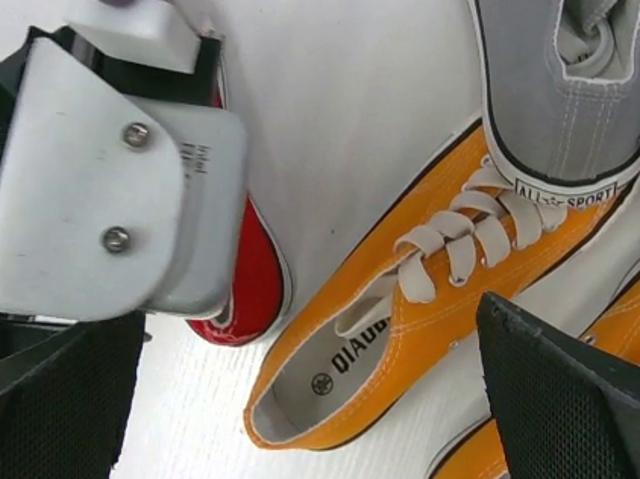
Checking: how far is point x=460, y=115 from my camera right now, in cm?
Maybe 33.2 cm.
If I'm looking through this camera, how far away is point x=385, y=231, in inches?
It's about 11.8 in away.
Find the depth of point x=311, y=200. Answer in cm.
Roughly 34.6 cm.
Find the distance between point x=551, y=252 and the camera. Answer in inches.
Roughly 10.7 in from the viewpoint.
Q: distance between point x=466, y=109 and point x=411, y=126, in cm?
About 3.2 cm.
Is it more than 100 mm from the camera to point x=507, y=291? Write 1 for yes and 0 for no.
1
